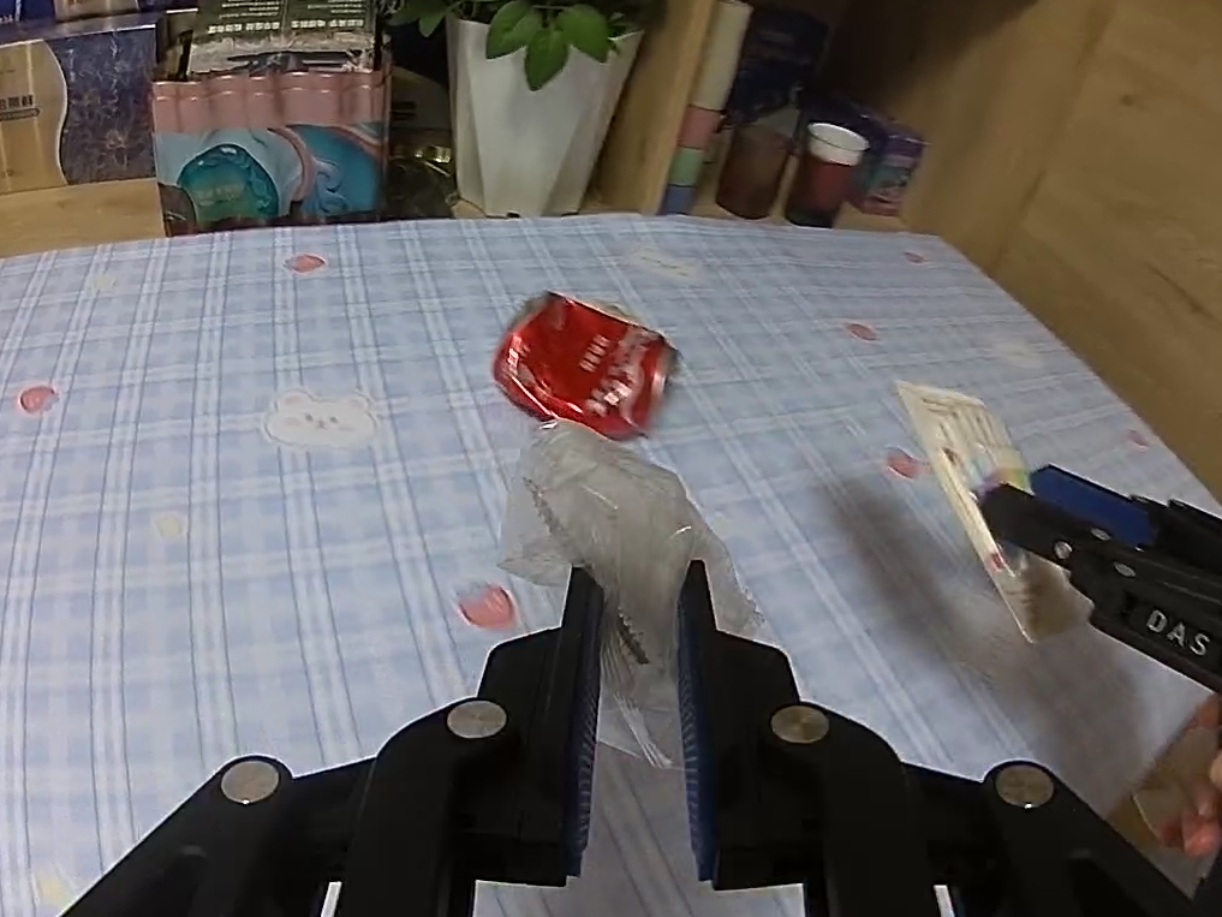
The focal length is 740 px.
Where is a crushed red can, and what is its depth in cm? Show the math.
Position in the image: (583, 369)
Opposite edges: (503, 338), (663, 393)
Apparent size = sqrt((663 - 503)^2 + (393 - 338)^2) = 169 px
Real size: about 9.6 cm
Distance = focal length * real size / apparent size = 740 * 9.6 / 169 = 42.0 cm
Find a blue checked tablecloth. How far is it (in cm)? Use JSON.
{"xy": [99, 529], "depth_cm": 29.5}
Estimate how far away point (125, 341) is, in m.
0.40
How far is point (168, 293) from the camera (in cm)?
44.3
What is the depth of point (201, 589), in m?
0.29
